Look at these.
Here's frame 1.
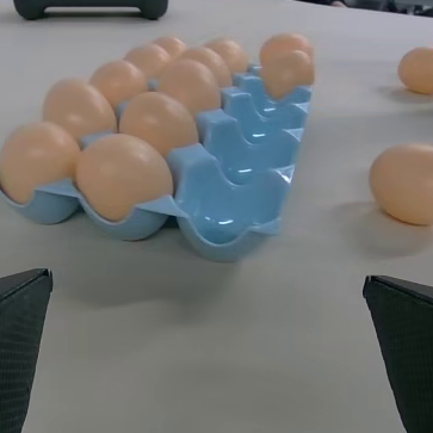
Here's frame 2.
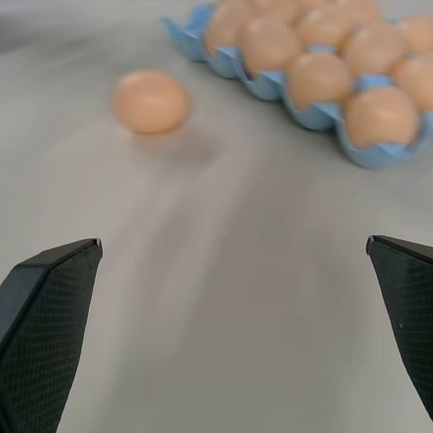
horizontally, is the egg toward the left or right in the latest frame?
Right.

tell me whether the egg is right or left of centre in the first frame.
Left.

